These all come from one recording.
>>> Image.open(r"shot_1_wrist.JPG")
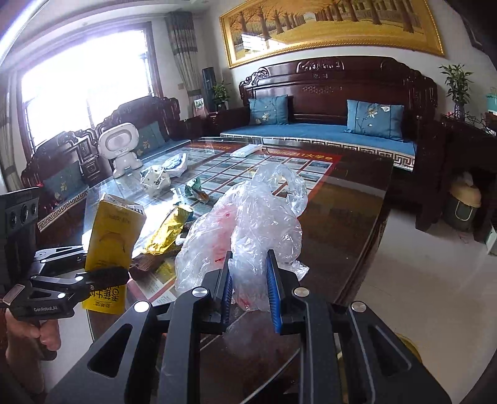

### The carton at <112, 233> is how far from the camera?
It's 13.1 cm away.

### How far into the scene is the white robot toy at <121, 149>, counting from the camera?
Its depth is about 90.6 cm.

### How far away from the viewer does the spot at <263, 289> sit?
Maybe 10.1 cm.

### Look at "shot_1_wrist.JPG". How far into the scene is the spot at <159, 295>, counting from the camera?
25.4 cm, roughly.

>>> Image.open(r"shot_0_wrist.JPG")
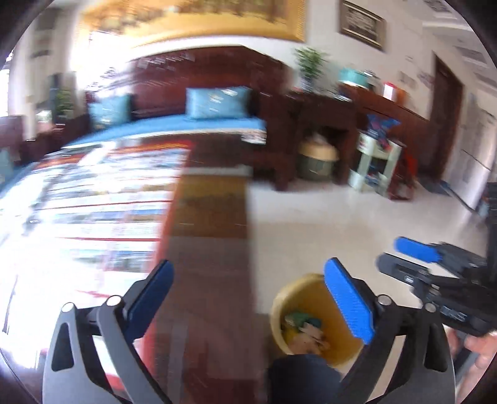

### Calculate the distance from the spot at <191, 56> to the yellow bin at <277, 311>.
Best guess: 187.7 cm.

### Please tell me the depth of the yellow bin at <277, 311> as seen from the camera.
Depth: 41.6 cm.

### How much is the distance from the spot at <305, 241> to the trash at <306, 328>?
About 51.0 cm, straight-line.

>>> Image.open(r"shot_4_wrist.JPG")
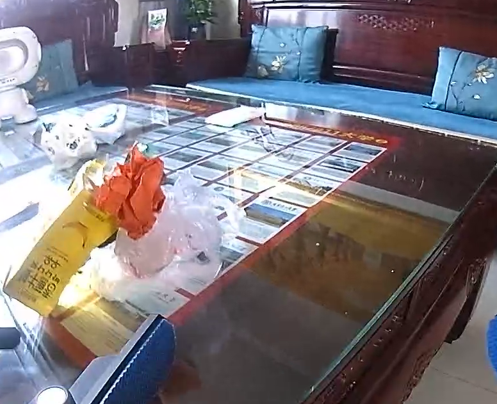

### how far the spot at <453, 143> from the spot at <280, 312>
I get 62.6 cm.

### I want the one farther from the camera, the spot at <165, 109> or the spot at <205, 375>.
Looks like the spot at <165, 109>.

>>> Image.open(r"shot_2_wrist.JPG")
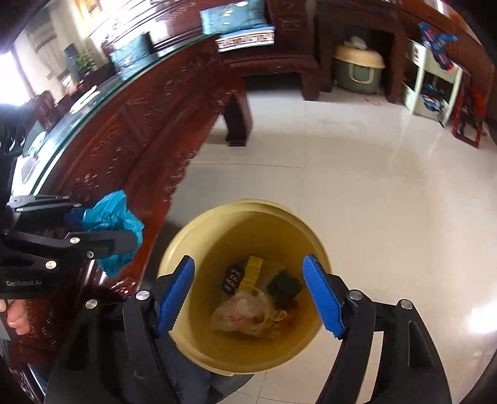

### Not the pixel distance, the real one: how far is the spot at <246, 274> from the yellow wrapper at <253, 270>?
Approximately 2.2 cm.

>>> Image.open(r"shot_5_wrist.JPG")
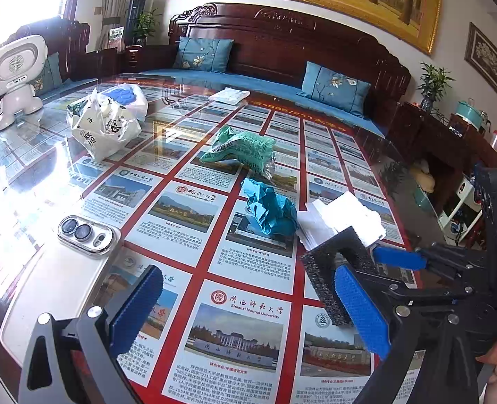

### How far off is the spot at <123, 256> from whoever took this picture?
It's roughly 15.5 cm from the lens.

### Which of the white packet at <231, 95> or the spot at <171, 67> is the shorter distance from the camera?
Looks like the white packet at <231, 95>.

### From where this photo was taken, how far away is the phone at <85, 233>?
Somewhere near 14.2 cm.

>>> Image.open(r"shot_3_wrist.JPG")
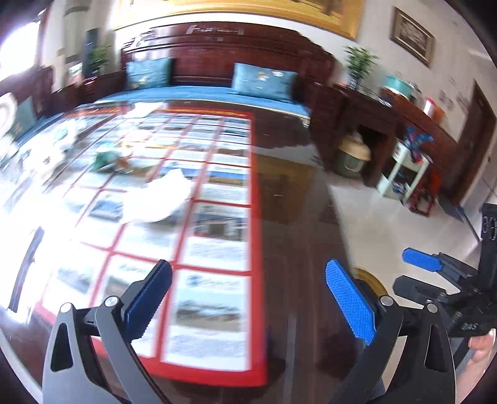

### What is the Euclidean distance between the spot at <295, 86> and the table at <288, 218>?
That's roughly 158.7 cm.

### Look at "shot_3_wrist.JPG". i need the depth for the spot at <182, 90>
126.9 cm.

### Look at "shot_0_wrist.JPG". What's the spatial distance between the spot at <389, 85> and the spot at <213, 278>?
Straight line: 216.3 cm.

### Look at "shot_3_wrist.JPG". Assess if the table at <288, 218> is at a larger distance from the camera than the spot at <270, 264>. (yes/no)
yes

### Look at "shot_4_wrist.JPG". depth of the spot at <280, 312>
Around 31.7 cm.

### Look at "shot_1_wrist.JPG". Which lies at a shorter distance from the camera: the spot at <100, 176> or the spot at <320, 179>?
The spot at <320, 179> sits closer.

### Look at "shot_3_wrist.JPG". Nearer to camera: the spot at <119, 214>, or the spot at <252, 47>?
Going with the spot at <119, 214>.

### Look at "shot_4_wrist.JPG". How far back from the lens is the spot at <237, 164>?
63.9 cm or so.

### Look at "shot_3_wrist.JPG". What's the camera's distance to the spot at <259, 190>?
The depth is 29.9 cm.

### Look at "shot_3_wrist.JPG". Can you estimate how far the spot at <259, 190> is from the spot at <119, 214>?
My estimate is 21.2 cm.

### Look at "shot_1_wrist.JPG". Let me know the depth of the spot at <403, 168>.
Depth: 78.9 cm.

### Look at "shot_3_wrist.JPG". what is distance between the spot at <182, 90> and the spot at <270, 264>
Looks like 157.8 cm.

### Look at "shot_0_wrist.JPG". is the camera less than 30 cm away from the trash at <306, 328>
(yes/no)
no

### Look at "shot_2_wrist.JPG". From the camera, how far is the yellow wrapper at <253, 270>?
The camera is 49.3 cm from the yellow wrapper at <253, 270>.

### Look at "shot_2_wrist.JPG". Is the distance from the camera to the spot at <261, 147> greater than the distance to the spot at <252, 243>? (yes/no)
yes

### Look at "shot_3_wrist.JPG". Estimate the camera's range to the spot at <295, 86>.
It's roughly 139.3 cm from the lens.

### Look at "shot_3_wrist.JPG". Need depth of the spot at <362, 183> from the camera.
It's about 147.3 cm away.

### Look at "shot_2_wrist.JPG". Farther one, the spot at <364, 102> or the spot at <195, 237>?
That would be the spot at <364, 102>.

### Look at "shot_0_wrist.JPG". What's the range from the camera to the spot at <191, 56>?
123.5 cm, roughly.

